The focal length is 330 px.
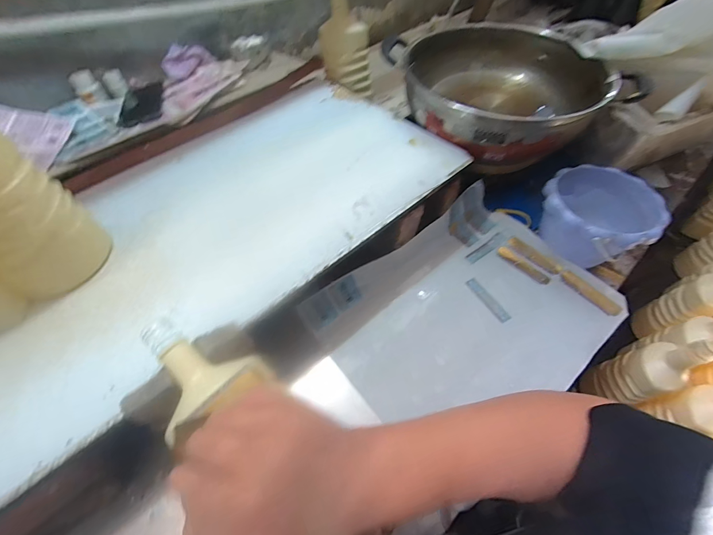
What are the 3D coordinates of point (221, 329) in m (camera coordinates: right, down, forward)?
(-0.137, 0.063, 0.334)

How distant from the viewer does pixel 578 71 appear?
0.54 metres

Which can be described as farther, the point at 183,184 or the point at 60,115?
the point at 60,115

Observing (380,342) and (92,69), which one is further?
(92,69)

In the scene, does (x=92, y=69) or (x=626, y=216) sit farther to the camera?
(x=92, y=69)

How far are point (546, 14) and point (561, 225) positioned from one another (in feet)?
3.30

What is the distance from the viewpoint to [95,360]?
1.149ft

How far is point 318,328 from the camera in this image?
0.48 m

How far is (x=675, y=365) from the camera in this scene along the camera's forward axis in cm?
50.5

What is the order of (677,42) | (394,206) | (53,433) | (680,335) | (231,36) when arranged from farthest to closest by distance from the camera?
(231,36)
(680,335)
(677,42)
(394,206)
(53,433)

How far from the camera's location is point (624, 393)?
561 mm

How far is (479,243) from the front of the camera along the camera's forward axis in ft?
1.88

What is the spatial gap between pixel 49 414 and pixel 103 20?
0.66 m

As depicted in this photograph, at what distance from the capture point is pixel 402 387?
0.45m

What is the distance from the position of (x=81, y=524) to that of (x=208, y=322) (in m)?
0.28

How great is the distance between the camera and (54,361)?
346 millimetres

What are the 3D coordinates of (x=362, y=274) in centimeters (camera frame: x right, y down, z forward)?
(0.9, 1.1, 51.5)

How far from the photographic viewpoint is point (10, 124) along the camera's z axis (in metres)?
0.54

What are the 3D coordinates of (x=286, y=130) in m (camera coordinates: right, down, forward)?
(-0.120, -0.235, 0.566)

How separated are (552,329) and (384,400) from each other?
0.27 m

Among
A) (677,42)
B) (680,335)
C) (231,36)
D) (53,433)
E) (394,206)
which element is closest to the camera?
(53,433)

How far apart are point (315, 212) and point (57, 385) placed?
1.106 feet

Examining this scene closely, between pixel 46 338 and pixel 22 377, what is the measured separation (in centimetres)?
4.2
